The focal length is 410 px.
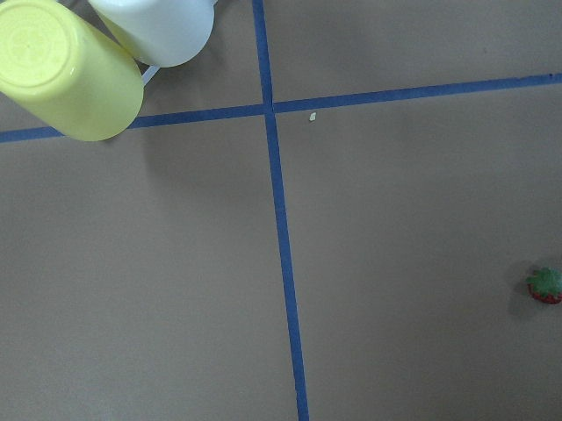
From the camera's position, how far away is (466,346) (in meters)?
0.379

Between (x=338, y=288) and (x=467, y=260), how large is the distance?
12.2 cm

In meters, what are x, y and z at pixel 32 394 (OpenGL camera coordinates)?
(-0.227, -0.165, -0.369)

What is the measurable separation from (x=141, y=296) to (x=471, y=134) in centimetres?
33.6

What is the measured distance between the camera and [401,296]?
0.377 m

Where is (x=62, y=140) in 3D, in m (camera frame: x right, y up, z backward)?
(-0.196, 0.065, -0.366)

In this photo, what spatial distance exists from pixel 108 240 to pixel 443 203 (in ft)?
1.010

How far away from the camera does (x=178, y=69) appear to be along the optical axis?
0.369 meters

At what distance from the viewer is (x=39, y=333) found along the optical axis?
14.50 inches

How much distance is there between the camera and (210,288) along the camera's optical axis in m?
0.372

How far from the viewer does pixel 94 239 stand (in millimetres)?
368

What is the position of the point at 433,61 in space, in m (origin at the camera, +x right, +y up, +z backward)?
(0.139, 0.139, -0.374)

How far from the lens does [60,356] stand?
0.369 m

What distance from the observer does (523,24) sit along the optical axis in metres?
0.376

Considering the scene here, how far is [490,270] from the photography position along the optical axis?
14.90 inches

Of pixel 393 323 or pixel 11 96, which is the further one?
pixel 393 323

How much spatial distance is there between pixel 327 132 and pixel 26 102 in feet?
0.776

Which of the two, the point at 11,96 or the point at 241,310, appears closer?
the point at 11,96

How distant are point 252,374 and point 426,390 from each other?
0.162 m

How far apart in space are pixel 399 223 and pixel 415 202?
2.5cm

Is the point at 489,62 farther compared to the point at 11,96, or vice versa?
the point at 489,62
